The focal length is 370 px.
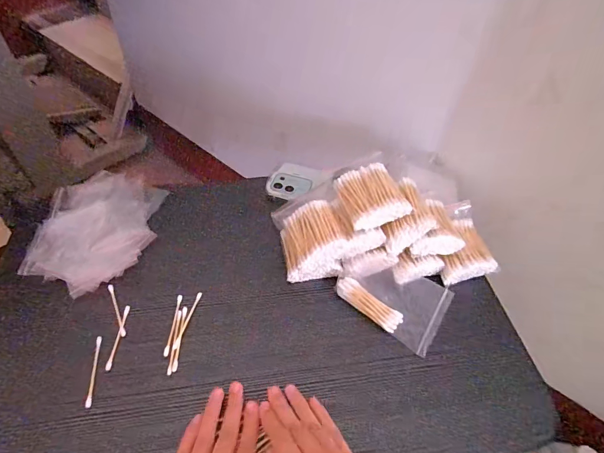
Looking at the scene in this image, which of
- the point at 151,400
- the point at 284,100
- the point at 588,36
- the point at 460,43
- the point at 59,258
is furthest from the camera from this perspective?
the point at 284,100

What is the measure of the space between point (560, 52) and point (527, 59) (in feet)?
0.142

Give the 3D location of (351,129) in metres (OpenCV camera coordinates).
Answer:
(0.101, -0.197, 0.762)

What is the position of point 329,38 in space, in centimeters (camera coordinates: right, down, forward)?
(5.2, -36.4, 72.4)

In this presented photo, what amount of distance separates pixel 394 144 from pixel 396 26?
0.207 meters

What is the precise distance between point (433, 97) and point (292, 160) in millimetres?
301

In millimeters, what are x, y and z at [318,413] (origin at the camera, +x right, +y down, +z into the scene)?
(15, 175, 349)

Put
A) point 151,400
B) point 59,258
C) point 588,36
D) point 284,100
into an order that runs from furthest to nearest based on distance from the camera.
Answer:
point 284,100
point 588,36
point 59,258
point 151,400

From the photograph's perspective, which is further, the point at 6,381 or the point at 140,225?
the point at 140,225

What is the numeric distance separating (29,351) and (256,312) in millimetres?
232

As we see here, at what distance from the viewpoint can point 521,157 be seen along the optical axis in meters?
0.647

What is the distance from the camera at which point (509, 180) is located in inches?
27.10

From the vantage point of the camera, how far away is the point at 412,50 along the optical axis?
673 millimetres

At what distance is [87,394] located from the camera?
0.352 metres

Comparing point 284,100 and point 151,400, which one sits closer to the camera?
point 151,400

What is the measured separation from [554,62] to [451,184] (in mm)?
214

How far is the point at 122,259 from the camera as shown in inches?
17.52

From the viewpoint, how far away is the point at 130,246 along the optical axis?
456 millimetres

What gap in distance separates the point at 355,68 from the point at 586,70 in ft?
1.198

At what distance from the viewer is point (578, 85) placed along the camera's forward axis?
0.521 metres

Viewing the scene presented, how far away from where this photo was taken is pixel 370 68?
0.718 m

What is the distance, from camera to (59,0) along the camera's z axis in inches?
65.77

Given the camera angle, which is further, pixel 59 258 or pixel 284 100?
pixel 284 100
